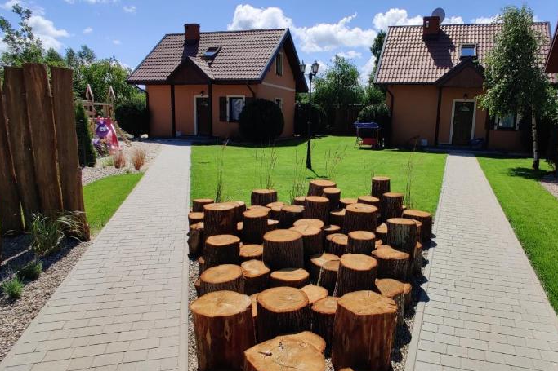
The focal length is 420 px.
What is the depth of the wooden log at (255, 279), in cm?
358.8
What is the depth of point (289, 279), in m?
3.549
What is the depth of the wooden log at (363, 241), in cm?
407.8
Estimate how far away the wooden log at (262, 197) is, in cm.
523.0
